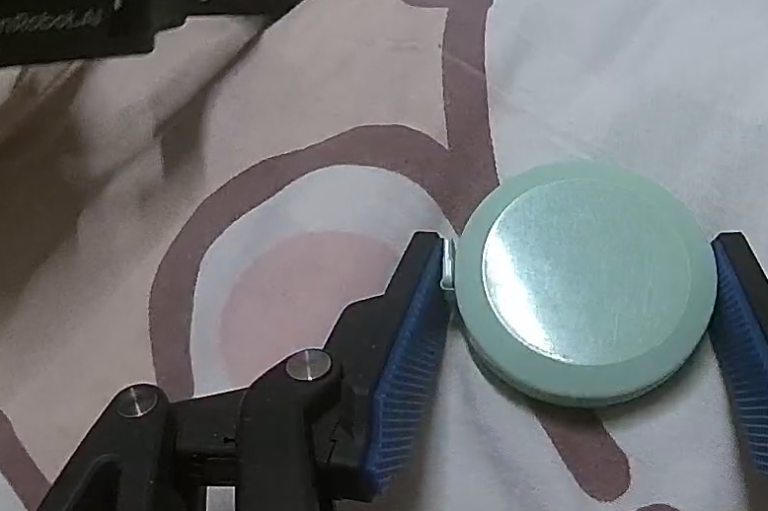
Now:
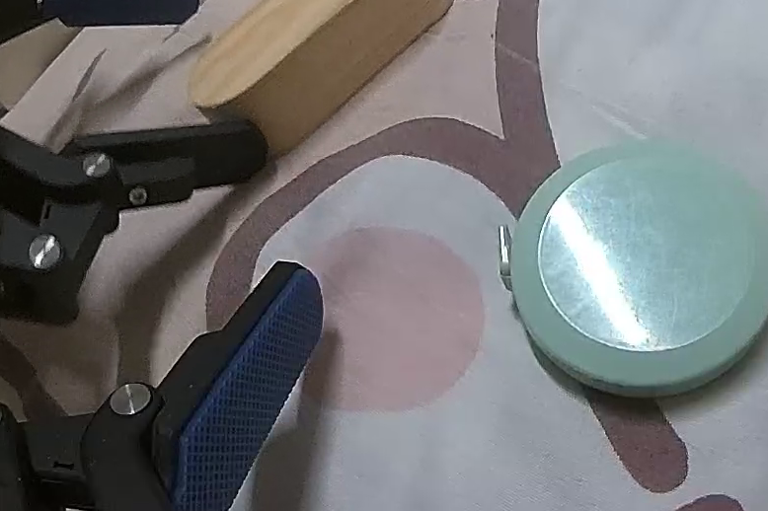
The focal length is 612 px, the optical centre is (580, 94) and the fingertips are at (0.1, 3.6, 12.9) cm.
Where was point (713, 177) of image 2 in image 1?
[653, 197]
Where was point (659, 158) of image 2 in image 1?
[601, 177]
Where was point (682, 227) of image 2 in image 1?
[622, 246]
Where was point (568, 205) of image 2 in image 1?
[511, 220]
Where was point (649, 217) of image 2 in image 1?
[590, 235]
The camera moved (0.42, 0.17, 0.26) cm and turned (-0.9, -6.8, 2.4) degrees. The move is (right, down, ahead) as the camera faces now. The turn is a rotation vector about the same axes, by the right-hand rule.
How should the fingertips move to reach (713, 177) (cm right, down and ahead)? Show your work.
Match in image 1: (653, 197)
Lens distortion: too large to triangulate
Estimated depth ≈ 11.3 cm
Right of the camera = (x - centre x) × depth / focal length = (713 - 580) × 11.3 / 612 = 2.5 cm
Down from the camera = (y - centre y) × depth / focal length = (177 - 94) × 11.3 / 612 = 1.5 cm
From the fingertips = (right, down, depth) - fingertips = (2.5, 1.5, 11.3) - (0.1, 3.6, 12.9) = (2.4, -2.1, -1.6) cm
If I closed now, would that point be between the fingertips? no
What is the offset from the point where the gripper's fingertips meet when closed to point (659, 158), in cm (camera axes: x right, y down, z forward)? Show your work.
Match in image 1: (601, 177)
Lens distortion: small
Without the rotation = (601, 177) rotated by (0.9, 6.8, -2.4) degrees = (678, 166)
Shift in x = 678 - 659 = 19 px
Pixels from centre = 678 - 580 = 98 px
Depth = (focal length × move right - pixels from centre × move ahead) / shift = (612 × 0.42 - 98 × 0.26) / 19 = (257.04 - 25.48) / 19 = 231.56 / 19 = 12.2 cm
Right of the camera = (x - centre x) × depth / focal length = (659 - 580) × 12.2 / 612 = 1.6 cm
Down from the camera = (y - centre y) × depth / focal length = (158 - 94) × 12.2 / 612 = 1.3 cm
From the fingertips = (right, down, depth) - fingertips = (1.6, 1.3, 12.2) - (0.1, 3.6, 12.9) = (1.5, -2.3, -0.7) cm
If I closed now, would that point be between the fingertips? no
